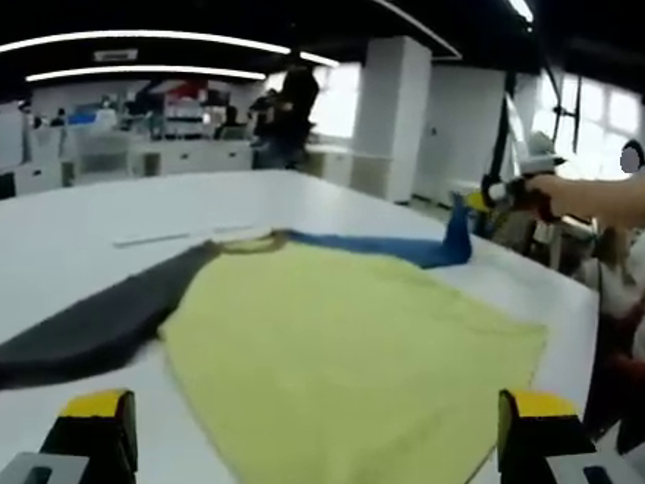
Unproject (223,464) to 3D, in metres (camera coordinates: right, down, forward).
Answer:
(-0.060, 0.133, 0.146)

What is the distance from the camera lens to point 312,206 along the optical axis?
0.752 m

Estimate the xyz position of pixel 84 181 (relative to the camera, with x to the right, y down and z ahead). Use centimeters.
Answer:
(-170.9, -47.6, 173.6)

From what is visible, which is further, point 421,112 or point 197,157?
point 421,112

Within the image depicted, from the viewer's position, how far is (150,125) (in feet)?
15.721

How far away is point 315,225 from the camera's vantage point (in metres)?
0.610

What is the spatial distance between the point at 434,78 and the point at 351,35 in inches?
60.11

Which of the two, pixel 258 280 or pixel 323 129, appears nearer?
pixel 258 280

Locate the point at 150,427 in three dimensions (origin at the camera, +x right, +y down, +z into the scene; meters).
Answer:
(-0.116, 0.123, 0.158)

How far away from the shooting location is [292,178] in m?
1.091

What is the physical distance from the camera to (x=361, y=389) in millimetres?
222

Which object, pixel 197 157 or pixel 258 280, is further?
pixel 197 157

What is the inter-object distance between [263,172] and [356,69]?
184.21 inches

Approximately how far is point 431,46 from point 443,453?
5.211 meters

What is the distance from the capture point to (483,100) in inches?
156.20

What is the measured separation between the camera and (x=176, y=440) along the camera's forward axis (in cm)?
15.4

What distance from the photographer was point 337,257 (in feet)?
1.498

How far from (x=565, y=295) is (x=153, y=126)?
6.065m

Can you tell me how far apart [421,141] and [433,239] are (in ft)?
15.698

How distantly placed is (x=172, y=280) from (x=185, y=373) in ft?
0.504

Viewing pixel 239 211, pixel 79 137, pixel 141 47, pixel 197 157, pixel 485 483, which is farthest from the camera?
pixel 141 47

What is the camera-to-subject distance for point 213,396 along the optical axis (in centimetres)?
19.6

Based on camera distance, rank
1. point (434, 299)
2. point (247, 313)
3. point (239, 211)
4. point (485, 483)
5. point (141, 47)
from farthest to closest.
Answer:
point (141, 47)
point (239, 211)
point (434, 299)
point (247, 313)
point (485, 483)
